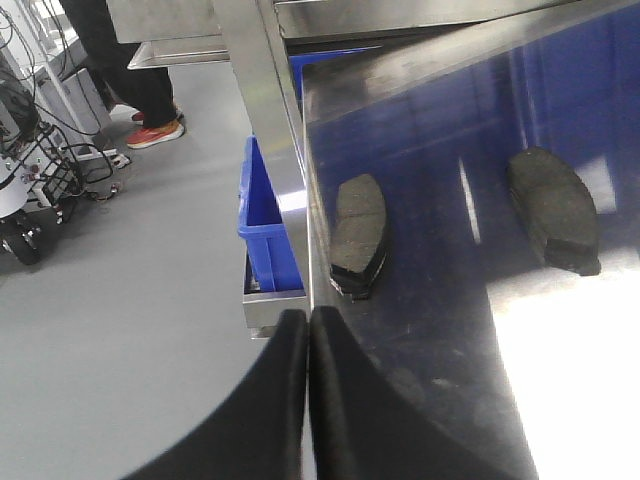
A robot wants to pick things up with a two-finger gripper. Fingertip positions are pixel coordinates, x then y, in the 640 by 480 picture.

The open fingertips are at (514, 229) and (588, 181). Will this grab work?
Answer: No

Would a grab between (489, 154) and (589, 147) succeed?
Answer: No

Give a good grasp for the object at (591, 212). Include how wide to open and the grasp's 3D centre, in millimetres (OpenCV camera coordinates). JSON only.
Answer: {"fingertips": [[501, 212], [608, 198]], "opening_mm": 60, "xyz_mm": [150, -8, 303]}

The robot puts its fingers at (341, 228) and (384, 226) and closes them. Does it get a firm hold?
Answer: No

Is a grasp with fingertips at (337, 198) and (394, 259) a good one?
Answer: No

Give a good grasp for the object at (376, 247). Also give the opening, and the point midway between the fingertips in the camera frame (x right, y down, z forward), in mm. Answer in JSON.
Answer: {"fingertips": [[321, 231], [406, 224]], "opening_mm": 57, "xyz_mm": [36, 6, 328]}

